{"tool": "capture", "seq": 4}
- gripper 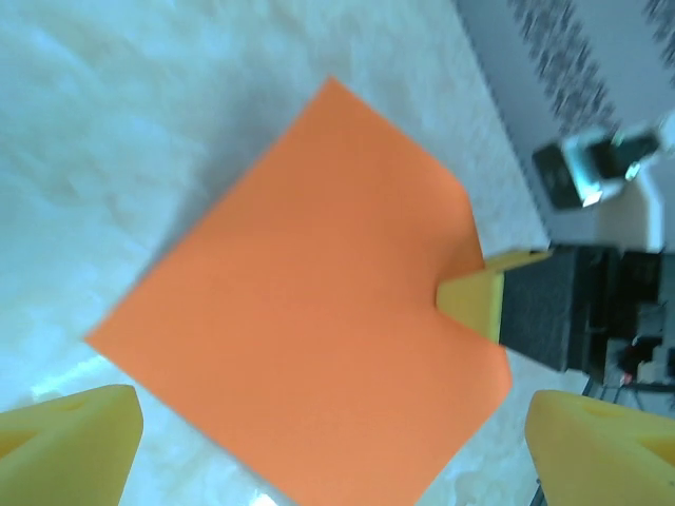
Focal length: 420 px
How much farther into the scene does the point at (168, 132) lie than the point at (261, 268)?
The point at (168, 132) is farther by 3.6 cm.
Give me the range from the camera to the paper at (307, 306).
Estimated at 20.8 cm.
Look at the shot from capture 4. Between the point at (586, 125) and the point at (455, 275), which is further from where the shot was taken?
That's the point at (586, 125).
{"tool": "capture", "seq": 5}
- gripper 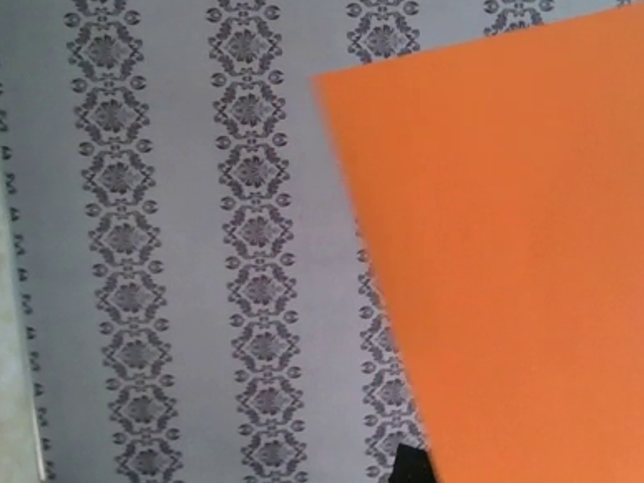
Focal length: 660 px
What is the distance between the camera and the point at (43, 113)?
It's 64.5 cm away.
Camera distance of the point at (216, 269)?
The camera is 67.0 cm from the point at (216, 269).
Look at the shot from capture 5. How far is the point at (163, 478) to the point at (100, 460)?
The distance is about 6.8 cm.
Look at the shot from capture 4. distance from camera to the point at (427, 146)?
I'd estimate 42.5 cm.
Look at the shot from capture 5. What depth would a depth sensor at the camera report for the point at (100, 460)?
68.1 cm, roughly.
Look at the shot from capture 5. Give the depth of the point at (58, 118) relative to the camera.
64.7 cm, roughly.
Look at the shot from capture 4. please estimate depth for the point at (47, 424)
The point at (47, 424) sits about 7.1 cm away.
